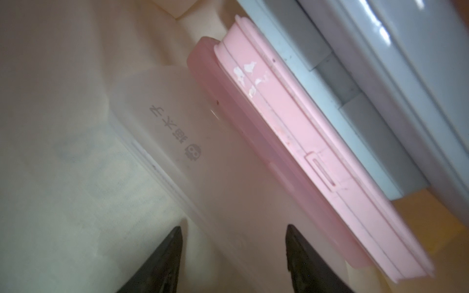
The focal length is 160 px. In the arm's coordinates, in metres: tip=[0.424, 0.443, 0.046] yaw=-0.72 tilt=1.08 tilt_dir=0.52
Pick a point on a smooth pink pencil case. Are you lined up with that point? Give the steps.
Smooth pink pencil case: pixel (237, 66)
Where the gripper would land if lowered vertically: (214, 238)
Gap right in the image: about -0.021 m, after correcting for the viewing angle (in raw pixels, the point is right of the landing spot)
Gap up in the image: about 0.083 m
Image right, in the arm's axes = (cos(yaw), sin(yaw)) = (cos(-0.72), sin(-0.72)) = (0.752, -0.659)
Image up, in the arm's axes = (-sin(yaw), cos(yaw)) = (0.659, 0.752)
Move = gap right * image right + gap up * image up = -0.021 * (0.752, -0.659) + 0.083 * (0.659, 0.752) = (0.039, 0.076) m
New position = tip + move = (0.424, 0.443) + (0.039, 0.076) = (0.463, 0.519) m
Distance to move = sqrt(0.039^2 + 0.076^2) = 0.085 m
Lined up (within 0.02 m)? 0.085 >= 0.02, so no
